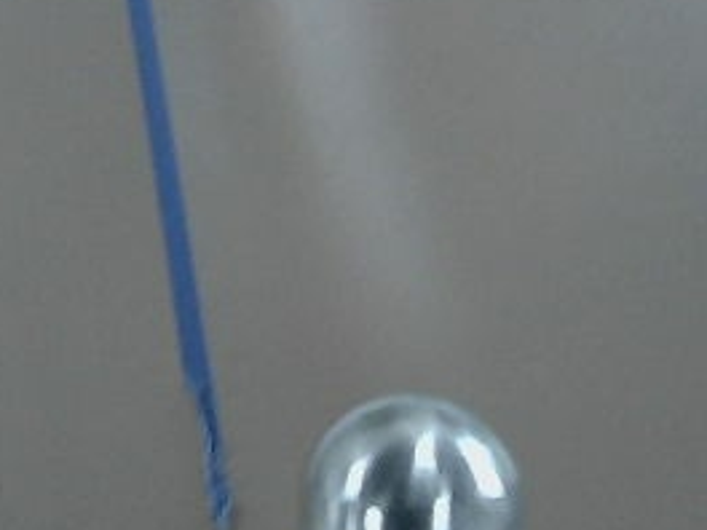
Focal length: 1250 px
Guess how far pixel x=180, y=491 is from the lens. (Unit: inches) 17.0 inches
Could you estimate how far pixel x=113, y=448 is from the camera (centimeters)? 44.1 centimeters
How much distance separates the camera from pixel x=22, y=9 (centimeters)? 52.1 centimeters
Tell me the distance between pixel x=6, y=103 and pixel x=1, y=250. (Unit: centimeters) 6.6 centimeters
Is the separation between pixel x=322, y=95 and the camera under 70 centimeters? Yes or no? yes
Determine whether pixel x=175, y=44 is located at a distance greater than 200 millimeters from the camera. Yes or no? yes
